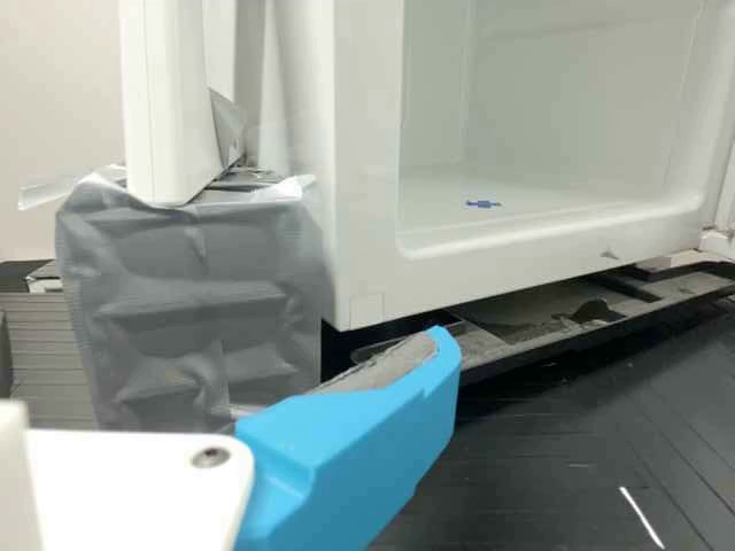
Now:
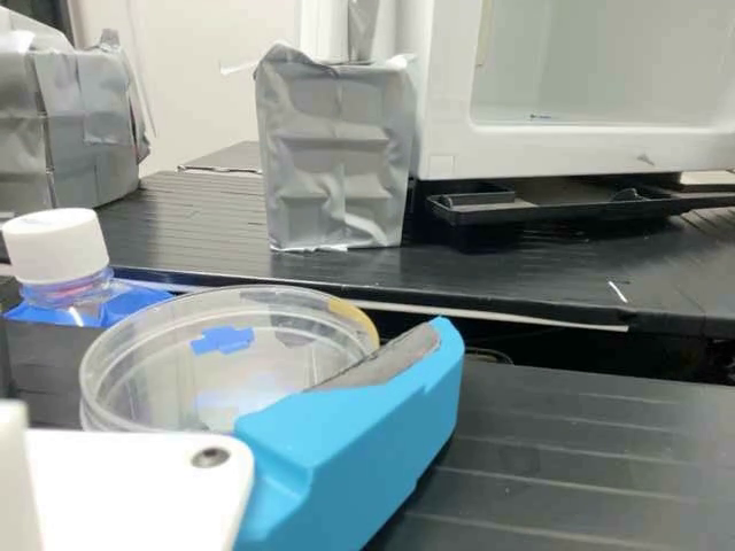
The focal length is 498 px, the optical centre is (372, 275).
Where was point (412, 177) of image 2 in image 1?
[328, 328]
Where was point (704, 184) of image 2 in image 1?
[673, 267]
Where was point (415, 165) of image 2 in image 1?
[330, 315]
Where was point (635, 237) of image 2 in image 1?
[618, 365]
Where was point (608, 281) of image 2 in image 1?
[618, 488]
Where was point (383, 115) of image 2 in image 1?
[273, 264]
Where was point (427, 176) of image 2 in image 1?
[349, 325]
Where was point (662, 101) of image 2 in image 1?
[604, 168]
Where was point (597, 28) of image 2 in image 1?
[521, 84]
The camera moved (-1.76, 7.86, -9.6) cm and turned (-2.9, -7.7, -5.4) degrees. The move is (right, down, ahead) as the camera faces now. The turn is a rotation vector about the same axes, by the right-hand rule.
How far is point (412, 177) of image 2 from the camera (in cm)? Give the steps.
Same point in image 1: (328, 328)
Lens distortion: small
With the camera's turn undone = (328, 328) rotated by (2.9, 7.7, 5.4) degrees = (391, 301)
Parallax in y = 301 - 177 = 124 px
Pixels from centre = 301 - 275 = 26 px
Depth = (focal length * move down - pixels from centre * move ahead) / parallax = (498 * 7.86 - 26 * (-9.6)) / 124 = (3914.28 - (-249.6)) / 124 = 4163.88 / 124 = 33.6 cm
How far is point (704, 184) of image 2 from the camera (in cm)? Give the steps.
Same point in image 1: (673, 267)
Lens distortion: small
With the camera's turn undone = (673, 267) rotated by (2.9, 7.7, 5.4) degrees = (774, 274)
Parallax in y = 274 - 184 = 90 px
Pixels from centre = 274 - 275 = -1 px
Depth = (focal length * move down - pixels from centre * move ahead) / parallax = (498 * 7.86 - (-1) * (-9.6)) / 90 = (3914.28 - 9.6) / 90 = 3904.68 / 90 = 43.4 cm
